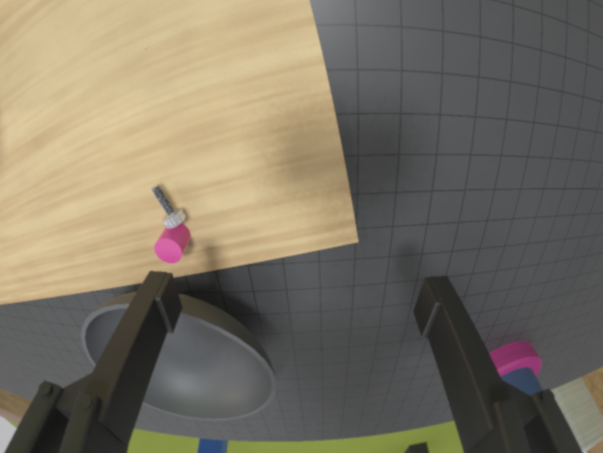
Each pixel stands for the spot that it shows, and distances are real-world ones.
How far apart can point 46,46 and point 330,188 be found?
16.8 cm

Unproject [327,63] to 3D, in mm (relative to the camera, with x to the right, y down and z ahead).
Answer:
(11, -71, 124)

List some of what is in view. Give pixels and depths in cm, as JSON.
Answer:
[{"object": "bowl", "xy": [196, 362], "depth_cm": 22.0}, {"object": "bolt", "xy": [171, 212], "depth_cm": 14.9}, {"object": "cap", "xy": [172, 243], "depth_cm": 14.7}]

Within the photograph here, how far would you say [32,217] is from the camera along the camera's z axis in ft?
0.513

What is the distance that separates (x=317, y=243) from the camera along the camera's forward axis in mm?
169

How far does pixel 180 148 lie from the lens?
140 millimetres

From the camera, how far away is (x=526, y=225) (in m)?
0.169

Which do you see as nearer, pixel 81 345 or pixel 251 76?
pixel 251 76

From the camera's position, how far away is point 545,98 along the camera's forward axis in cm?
12.7

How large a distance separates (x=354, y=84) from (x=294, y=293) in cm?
12.4

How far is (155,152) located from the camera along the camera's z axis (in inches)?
5.53

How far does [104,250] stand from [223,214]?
8.5 cm

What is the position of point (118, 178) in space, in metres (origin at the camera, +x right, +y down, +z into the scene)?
(-0.097, -0.025, 0.147)

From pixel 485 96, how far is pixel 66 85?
21.1 centimetres

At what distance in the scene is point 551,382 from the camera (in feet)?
0.989

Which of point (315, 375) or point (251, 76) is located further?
point (315, 375)

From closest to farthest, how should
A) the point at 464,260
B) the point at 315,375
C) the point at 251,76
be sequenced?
the point at 251,76 < the point at 464,260 < the point at 315,375

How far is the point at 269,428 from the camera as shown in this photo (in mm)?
299
